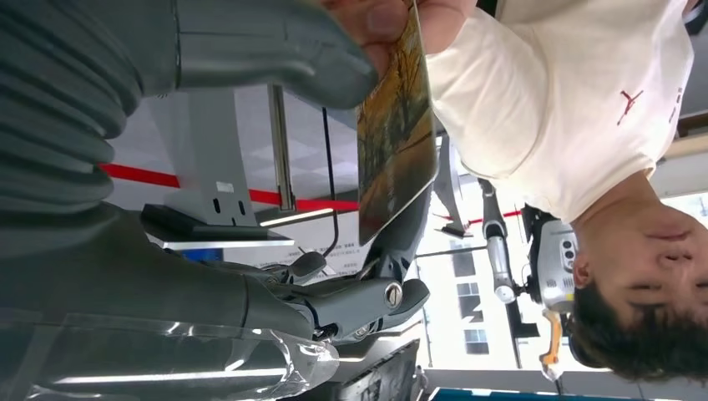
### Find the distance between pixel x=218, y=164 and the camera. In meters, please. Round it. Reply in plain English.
From the viewpoint of this photo, pixel x=218, y=164 is 1.11m away.

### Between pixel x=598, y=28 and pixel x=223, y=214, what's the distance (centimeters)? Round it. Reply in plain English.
The distance separating pixel x=598, y=28 and pixel x=223, y=214 is roughly 96cm.

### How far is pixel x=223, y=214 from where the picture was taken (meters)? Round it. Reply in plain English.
From the viewpoint of this photo, pixel x=223, y=214 is 1.06m away.

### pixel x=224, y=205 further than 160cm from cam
no

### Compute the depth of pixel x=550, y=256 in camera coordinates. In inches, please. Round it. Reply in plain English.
From the viewpoint of this photo, pixel x=550, y=256 is 61in away.

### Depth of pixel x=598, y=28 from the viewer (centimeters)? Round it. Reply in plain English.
Pixel x=598, y=28 is at a depth of 54cm.

